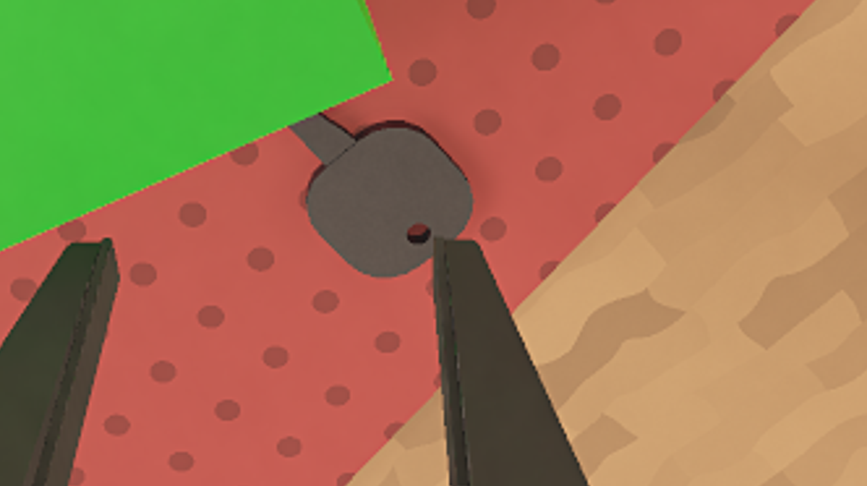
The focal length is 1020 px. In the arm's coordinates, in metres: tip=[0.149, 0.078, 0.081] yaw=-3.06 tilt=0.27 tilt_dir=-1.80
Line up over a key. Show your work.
Key: pixel (382, 192)
Where the gripper would land: (271, 117)
Offset right in the image ≈ 0.017 m
Offset up in the image ≈ -0.012 m
Image right, in the arm's axes = (cos(yaw), sin(yaw)) = (cos(-3.06), sin(-3.06)) = (-0.997, -0.082)
Image up, in the arm's axes = (-sin(yaw), cos(yaw)) = (0.082, -0.997)
Move = offset right · image right + offset up · image up = 0.017 · (-0.997, -0.082) + (-0.012) · (0.082, -0.997) = (-0.018, 0.011) m
Target = tip + move = (0.149, 0.078) + (-0.018, 0.011) = (0.131, 0.089) m
Length of the move = √((-0.018)² + 0.011²) = 0.021 m
Lined up before the move (within 0.02 m)? 0.021 ≥ 0.02, so no
